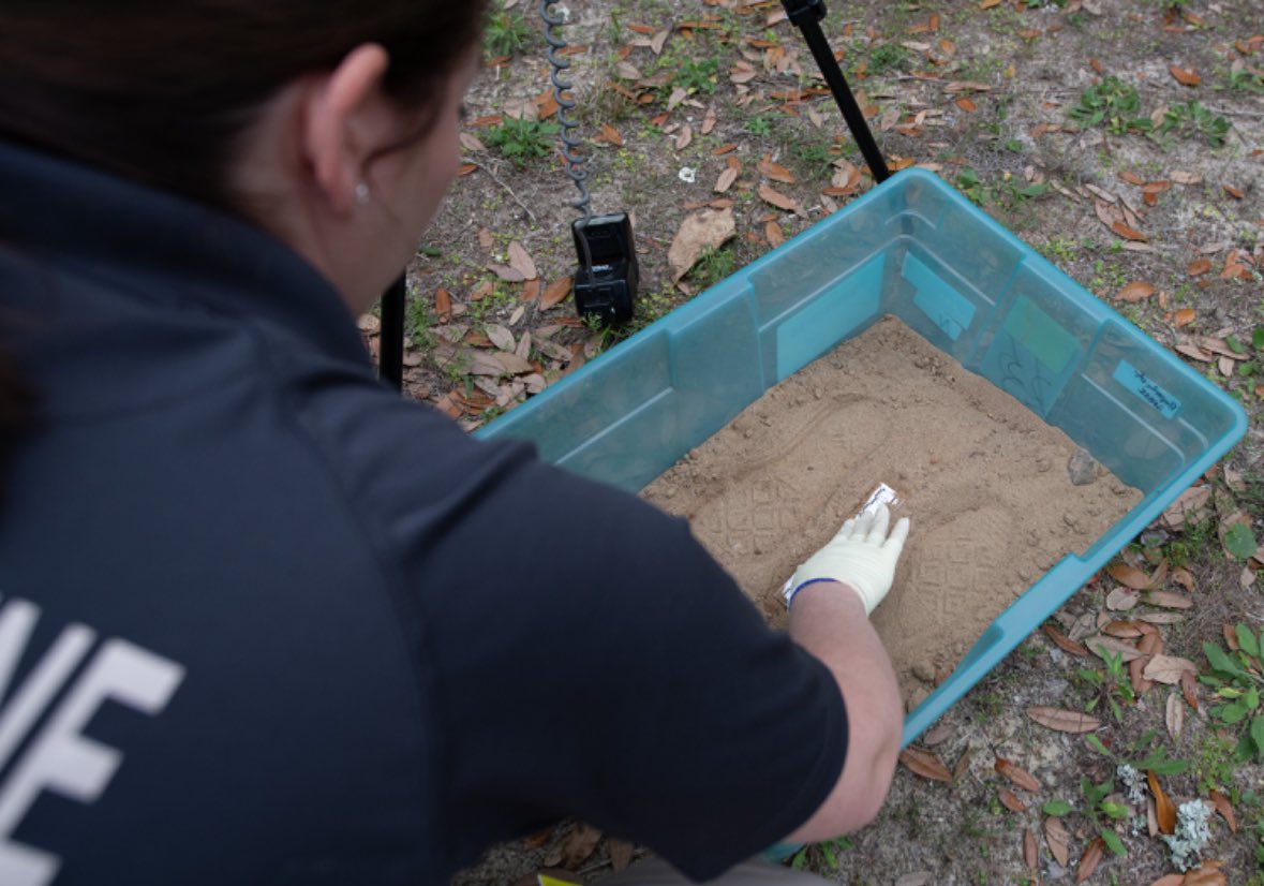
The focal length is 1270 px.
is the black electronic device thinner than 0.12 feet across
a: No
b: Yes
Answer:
a
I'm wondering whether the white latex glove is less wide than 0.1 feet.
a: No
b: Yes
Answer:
a
